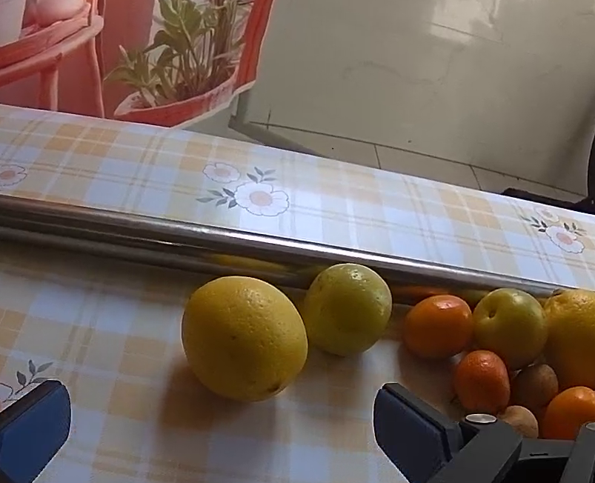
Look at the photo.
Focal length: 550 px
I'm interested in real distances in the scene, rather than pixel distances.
The segment joining the point at (420, 122) and the point at (434, 338) has a length of 49.7 in.
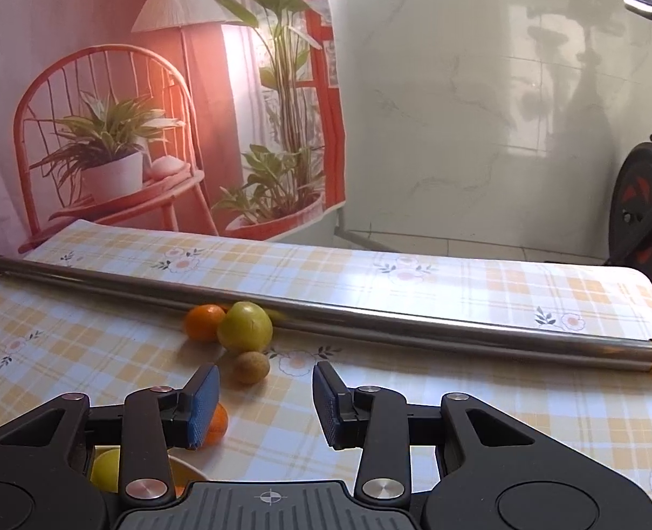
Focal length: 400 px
The segment joining the point at (542, 351) and the point at (564, 252) has a length of 50.4 in.
